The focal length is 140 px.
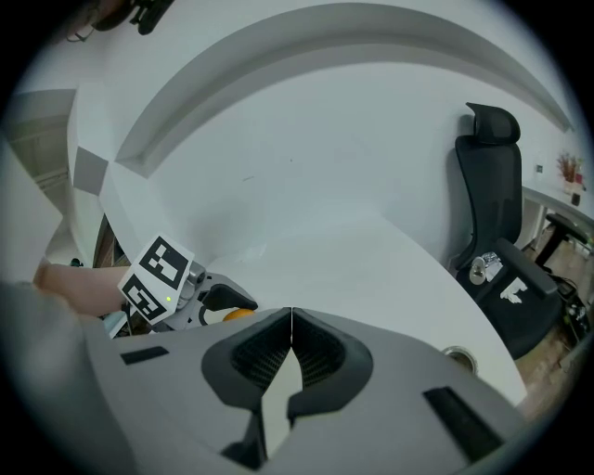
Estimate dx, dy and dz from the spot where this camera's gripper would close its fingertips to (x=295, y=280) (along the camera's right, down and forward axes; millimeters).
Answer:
(4, 58, 241)

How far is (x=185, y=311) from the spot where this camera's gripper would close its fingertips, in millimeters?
145

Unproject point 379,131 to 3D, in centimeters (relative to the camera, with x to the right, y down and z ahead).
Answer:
(28.1, -36.2, 36.9)

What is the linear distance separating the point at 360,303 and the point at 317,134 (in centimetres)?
49.5

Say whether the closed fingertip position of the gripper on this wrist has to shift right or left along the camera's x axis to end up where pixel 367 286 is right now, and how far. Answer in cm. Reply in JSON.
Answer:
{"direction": "right", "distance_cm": 14.8}

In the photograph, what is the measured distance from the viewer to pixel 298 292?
307 millimetres

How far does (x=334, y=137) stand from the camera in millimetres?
400

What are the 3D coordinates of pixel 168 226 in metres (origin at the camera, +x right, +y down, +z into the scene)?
(-0.715, -0.058, 0.620)

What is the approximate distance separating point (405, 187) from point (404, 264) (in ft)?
1.175

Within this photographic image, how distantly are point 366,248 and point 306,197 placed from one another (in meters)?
0.273

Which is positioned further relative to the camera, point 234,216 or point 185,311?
point 234,216

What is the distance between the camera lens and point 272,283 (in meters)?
0.366

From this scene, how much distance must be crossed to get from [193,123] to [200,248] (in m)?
0.590

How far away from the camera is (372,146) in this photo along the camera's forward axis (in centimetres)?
39.6

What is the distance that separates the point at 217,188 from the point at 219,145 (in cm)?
17.2

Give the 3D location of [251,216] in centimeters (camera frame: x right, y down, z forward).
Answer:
(-18.3, -8.5, 55.5)

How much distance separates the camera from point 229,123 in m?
0.399

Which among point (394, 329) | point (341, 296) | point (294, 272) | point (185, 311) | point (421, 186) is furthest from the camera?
point (421, 186)

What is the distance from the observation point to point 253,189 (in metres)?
0.505

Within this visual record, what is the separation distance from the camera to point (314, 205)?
512 mm

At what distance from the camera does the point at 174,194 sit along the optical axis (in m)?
0.539

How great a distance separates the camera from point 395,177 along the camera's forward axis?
1.411 ft

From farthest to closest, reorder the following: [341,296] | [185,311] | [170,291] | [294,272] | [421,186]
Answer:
[421,186], [294,272], [341,296], [185,311], [170,291]

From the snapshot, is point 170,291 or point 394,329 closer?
point 170,291

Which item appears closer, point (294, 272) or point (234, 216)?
point (294, 272)

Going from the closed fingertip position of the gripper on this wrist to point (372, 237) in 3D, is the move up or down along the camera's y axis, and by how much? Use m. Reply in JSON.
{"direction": "up", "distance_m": 0.054}

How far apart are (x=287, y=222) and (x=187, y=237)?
561 millimetres
